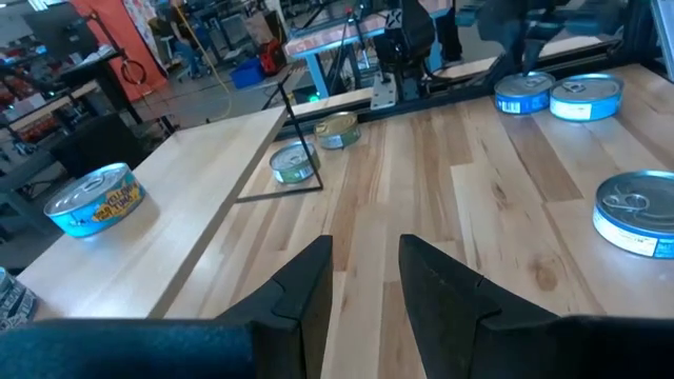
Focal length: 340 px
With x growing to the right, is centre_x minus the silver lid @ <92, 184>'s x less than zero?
no
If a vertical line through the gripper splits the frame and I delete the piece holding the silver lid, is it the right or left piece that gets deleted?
left
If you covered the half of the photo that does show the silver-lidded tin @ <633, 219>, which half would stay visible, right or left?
left
